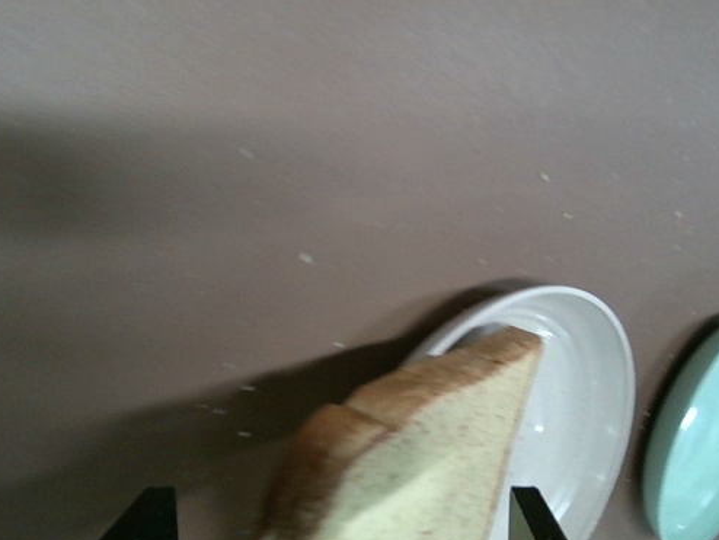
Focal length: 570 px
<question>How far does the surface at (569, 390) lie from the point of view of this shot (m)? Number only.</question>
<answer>0.304</answer>
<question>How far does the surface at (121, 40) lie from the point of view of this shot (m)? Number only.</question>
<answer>0.155</answer>
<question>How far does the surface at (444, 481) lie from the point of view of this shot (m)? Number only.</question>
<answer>0.188</answer>
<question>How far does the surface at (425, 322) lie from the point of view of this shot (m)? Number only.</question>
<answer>0.243</answer>
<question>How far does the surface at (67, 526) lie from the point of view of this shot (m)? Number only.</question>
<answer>0.178</answer>
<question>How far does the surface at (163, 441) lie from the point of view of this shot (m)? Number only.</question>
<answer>0.189</answer>
